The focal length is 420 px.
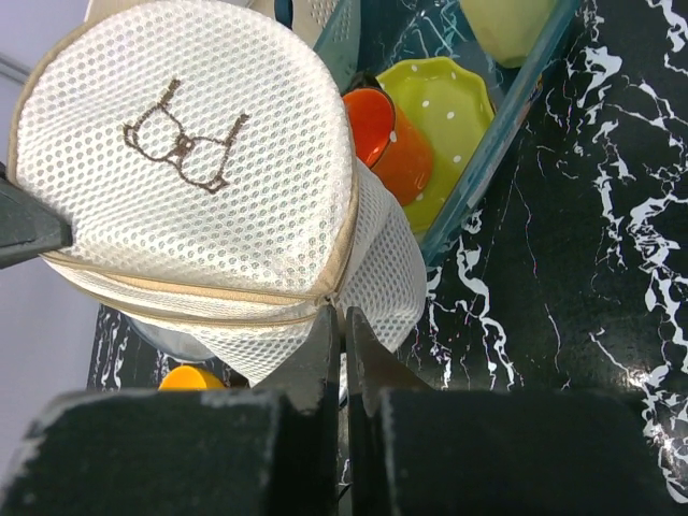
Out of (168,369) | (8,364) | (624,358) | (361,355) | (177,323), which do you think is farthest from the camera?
(8,364)

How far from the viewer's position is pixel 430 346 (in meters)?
0.388

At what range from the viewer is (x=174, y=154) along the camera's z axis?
0.185 metres

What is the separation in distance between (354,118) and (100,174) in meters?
0.233

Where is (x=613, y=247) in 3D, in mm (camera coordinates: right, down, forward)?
(204, -11, 321)

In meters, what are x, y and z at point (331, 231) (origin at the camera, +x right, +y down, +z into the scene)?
(-0.007, -0.012, 0.169)

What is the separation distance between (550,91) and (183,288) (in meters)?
0.367

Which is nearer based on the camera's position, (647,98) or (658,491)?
(658,491)

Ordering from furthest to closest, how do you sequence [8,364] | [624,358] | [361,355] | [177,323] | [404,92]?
1. [8,364]
2. [404,92]
3. [624,358]
4. [177,323]
5. [361,355]

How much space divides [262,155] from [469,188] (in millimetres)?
184

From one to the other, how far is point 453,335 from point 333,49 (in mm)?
340

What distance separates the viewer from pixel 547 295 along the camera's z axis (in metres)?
0.340

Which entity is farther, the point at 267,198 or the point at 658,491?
the point at 267,198

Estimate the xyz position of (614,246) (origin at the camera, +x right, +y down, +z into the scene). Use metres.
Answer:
(0.204, -0.012, 0.320)

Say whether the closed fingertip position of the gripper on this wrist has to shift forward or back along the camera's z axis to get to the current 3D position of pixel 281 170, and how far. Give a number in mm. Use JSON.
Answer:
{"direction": "forward", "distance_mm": 29}

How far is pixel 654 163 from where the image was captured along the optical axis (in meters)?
0.318

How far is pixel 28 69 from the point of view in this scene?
79.8 centimetres

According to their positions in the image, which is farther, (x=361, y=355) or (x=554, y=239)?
(x=554, y=239)

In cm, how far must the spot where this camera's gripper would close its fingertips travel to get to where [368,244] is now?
4.2

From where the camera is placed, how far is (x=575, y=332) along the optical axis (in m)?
0.322

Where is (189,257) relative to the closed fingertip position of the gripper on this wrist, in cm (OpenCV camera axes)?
(-6.3, -2.2, 2.2)

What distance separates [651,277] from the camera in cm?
30.2

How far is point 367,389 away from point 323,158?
0.123 meters

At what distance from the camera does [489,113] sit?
368 mm

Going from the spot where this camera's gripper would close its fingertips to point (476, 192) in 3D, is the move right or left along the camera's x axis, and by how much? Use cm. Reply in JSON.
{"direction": "right", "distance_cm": 10.3}

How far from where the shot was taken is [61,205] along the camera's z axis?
188 mm

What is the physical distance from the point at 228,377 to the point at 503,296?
1.157ft
